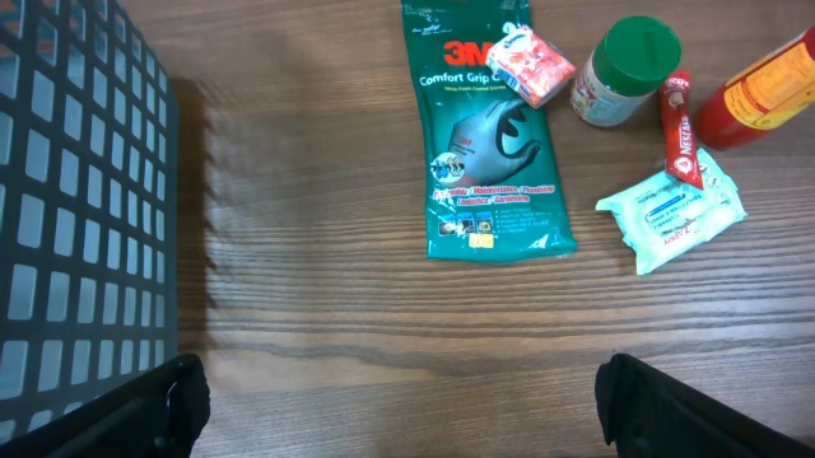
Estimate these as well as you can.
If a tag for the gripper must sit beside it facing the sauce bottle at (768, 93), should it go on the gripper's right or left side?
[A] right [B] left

[A]

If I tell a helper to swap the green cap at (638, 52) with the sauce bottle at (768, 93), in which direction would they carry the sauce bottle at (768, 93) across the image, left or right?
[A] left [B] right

[A]

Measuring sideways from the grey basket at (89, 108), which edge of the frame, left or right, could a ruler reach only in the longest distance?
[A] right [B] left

[A]

